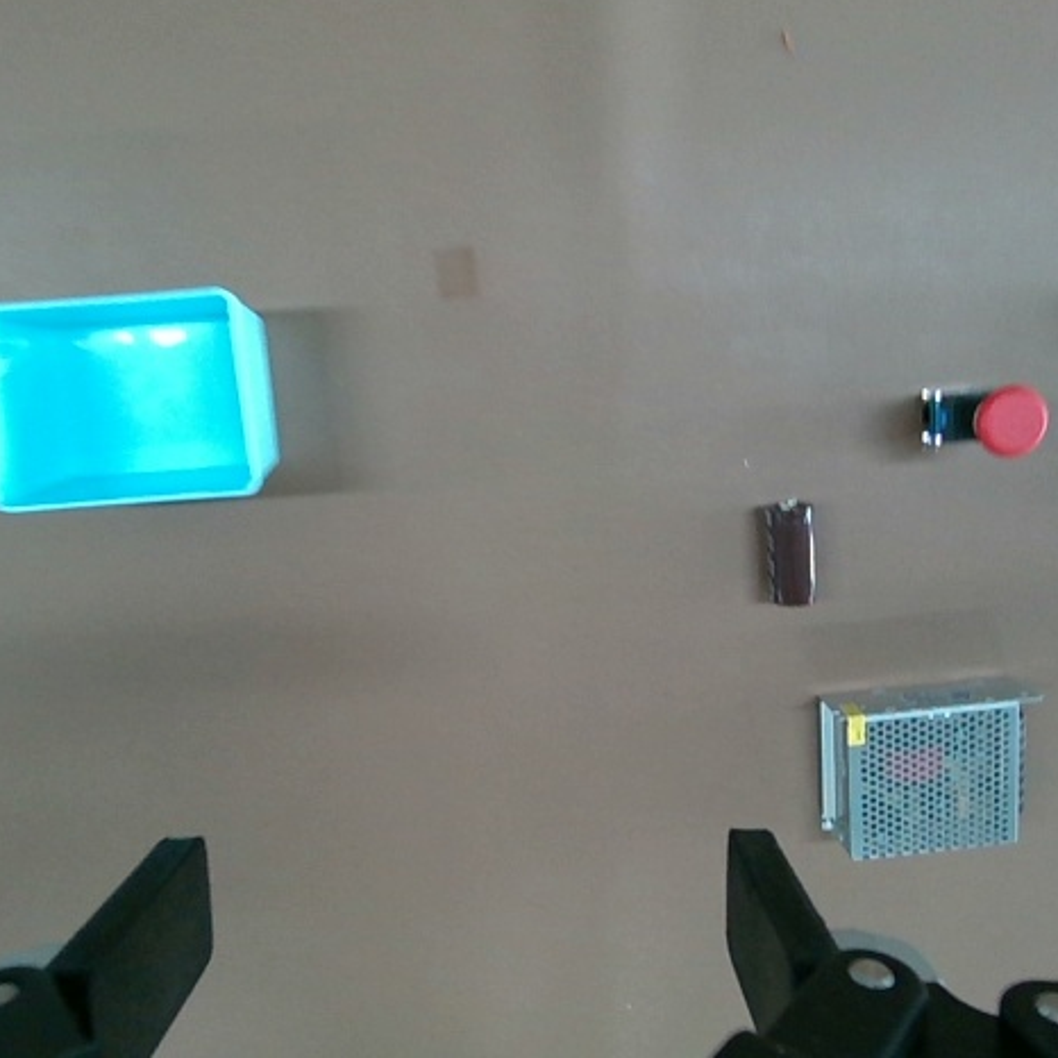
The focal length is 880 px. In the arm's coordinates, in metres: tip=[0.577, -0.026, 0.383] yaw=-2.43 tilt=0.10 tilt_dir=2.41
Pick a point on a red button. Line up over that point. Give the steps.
Red button: pixel (1013, 416)
Going straight down, the gripper lands at: (504, 503)
Offset right in the picture ≈ 0.281 m
Offset up in the picture ≈ 0.053 m
Picture right, in the arm's axes = (cos(yaw), sin(yaw)) = (cos(-2.43), sin(-2.43)) = (-0.757, -0.653)
Picture up, in the arm's axes = (-sin(yaw), cos(yaw)) = (0.653, -0.757)
Move = offset right · picture right + offset up · picture up = 0.281 · (-0.757, -0.653) + 0.053 · (0.653, -0.757) = (-0.178, -0.224) m
New position = tip + move = (0.577, -0.026) + (-0.178, -0.224) = (0.399, -0.250) m
Distance to move = √((-0.178)² + (-0.224)²) = 0.286 m
Lined up before the move (within 0.02 m)? 0.286 ≥ 0.02, so no
